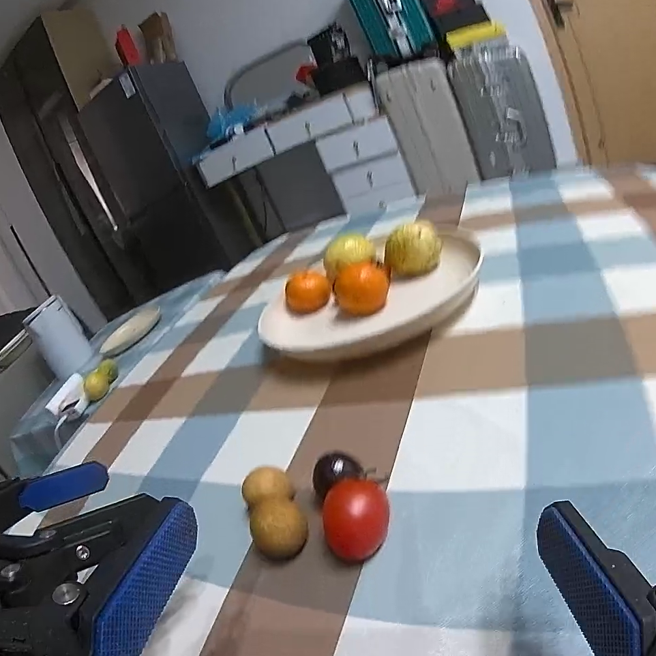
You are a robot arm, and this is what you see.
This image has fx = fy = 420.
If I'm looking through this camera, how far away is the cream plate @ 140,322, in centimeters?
roughly 98.5 cm
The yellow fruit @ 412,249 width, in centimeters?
roughly 5.0 cm
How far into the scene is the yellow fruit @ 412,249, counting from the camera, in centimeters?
roughly 34.3 cm
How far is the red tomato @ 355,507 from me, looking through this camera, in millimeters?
roughly 165 mm
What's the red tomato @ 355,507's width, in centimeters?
roughly 2.7 cm
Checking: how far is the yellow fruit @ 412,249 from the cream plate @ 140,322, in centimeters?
roughly 90.7 cm
